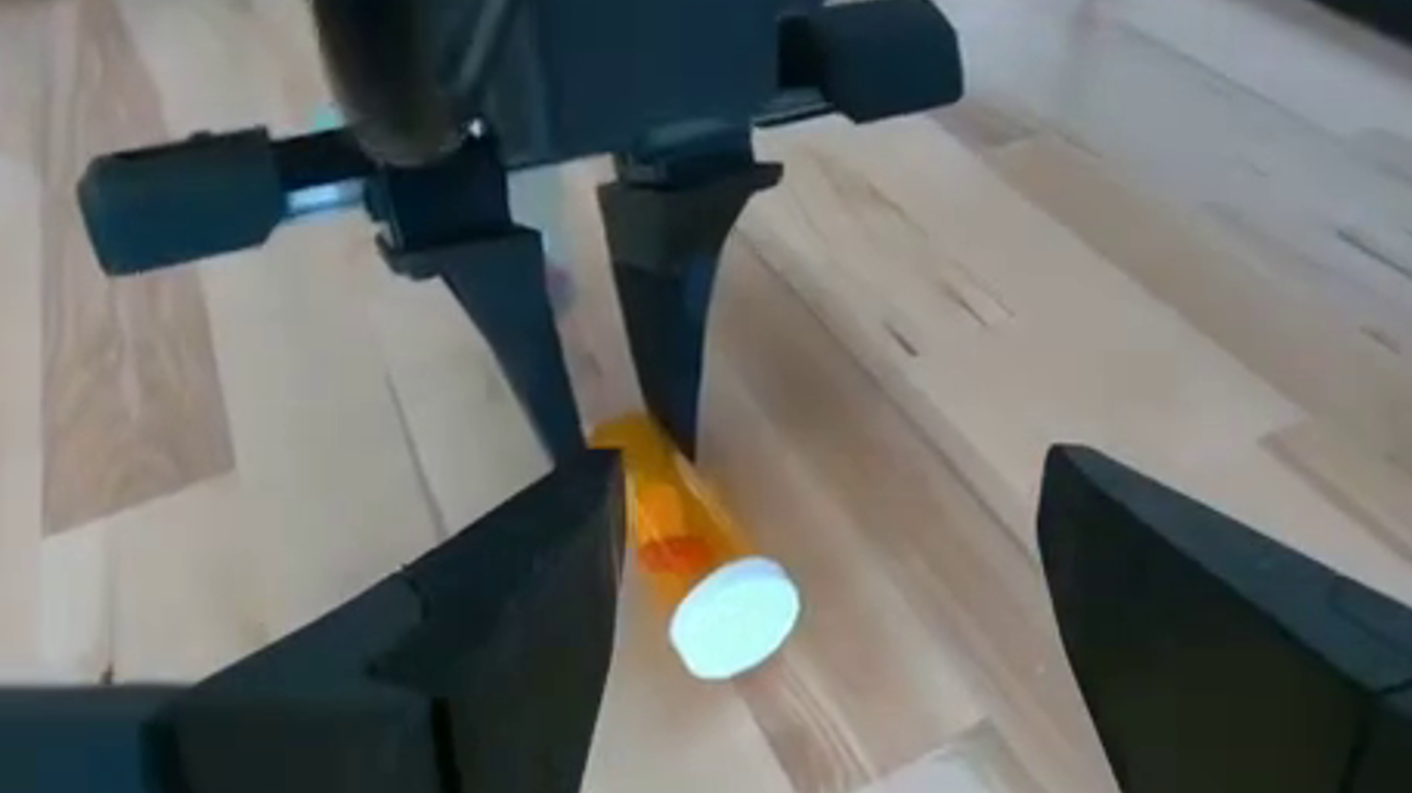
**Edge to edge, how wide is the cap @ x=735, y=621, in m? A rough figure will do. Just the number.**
0.03

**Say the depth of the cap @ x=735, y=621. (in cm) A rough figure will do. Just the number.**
20

